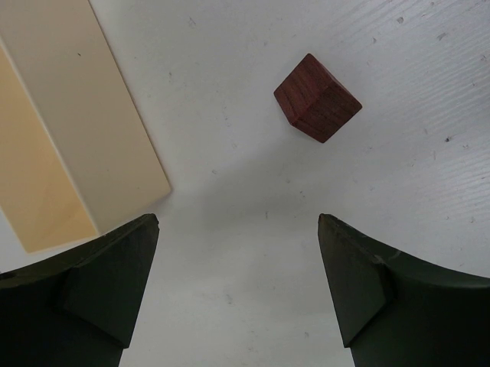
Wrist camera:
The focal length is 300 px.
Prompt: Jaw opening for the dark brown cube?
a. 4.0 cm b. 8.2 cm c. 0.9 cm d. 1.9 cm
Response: a. 4.0 cm

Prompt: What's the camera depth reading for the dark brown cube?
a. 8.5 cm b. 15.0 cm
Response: b. 15.0 cm

